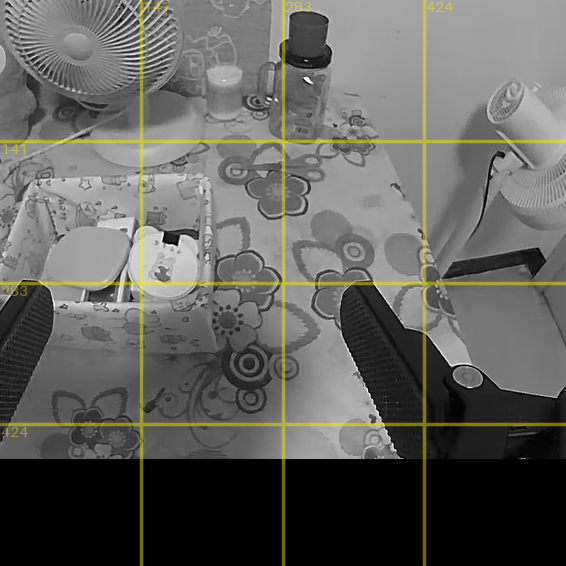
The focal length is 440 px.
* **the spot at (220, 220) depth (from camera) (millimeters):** 526
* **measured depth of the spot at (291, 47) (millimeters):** 536
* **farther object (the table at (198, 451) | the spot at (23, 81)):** spot at (23, 81)
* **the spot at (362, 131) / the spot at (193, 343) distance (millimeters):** 436
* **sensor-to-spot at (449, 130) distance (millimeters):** 869
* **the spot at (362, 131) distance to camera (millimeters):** 670
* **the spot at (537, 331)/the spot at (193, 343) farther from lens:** spot at (537, 331)
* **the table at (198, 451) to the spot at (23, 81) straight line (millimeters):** 558
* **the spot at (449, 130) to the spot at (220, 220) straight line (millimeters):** 586
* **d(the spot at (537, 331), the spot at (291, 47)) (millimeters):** 1294
